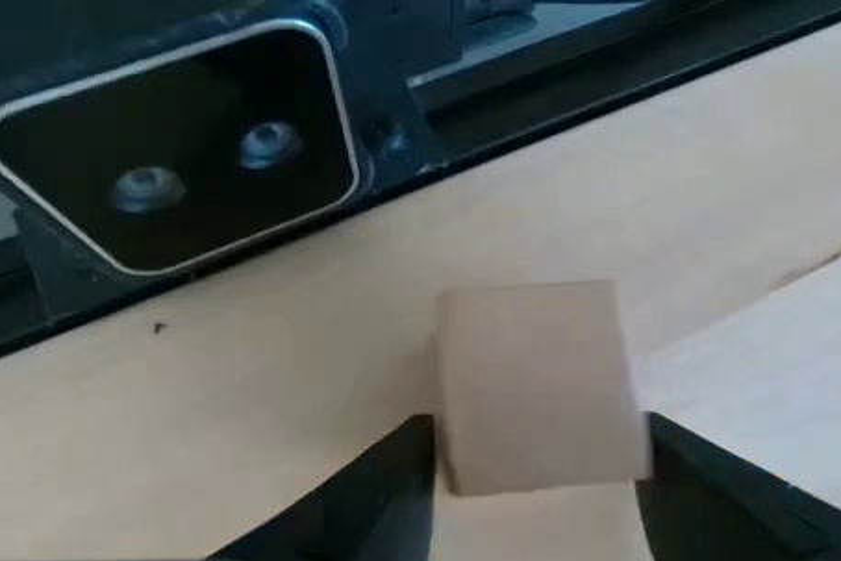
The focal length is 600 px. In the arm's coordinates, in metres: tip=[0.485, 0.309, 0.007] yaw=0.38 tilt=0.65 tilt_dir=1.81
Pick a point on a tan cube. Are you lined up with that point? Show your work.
Tan cube: pixel (539, 387)
Spot straight below the gripper: (542, 435)
Offset right in the picture ≈ -0.005 m
Offset up in the picture ≈ 0.004 m
Picture right, in the arm's axes = (cos(yaw), sin(yaw)) = (cos(0.38), sin(0.38)) = (0.929, 0.371)
Picture up, in the arm's axes = (-sin(yaw), cos(yaw)) = (-0.371, 0.929)
Move = offset right × picture right + offset up × picture up = -0.005 × (0.929, 0.371) + 0.004 × (-0.371, 0.929) = (-0.006, 0.002) m
New position = tip + move = (0.485, 0.309) + (-0.006, 0.002) = (0.479, 0.311) m
Distance to move = √((-0.006)² + 0.002²) = 0.006 m
Lined up (within 0.02 m)? 0.006 < 0.02, so yes
